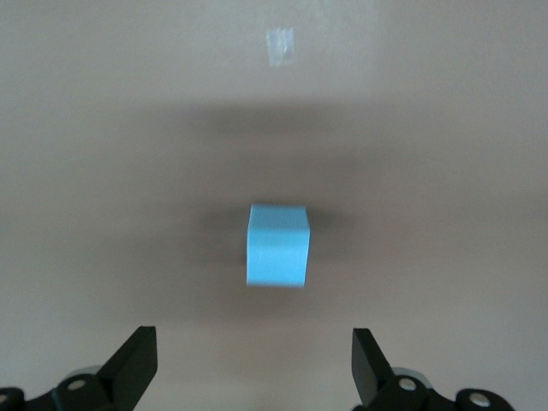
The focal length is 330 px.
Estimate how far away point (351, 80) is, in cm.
31.5
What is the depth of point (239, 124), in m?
0.331
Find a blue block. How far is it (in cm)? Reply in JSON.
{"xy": [278, 230], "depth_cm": 31.9}
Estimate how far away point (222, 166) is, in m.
0.348
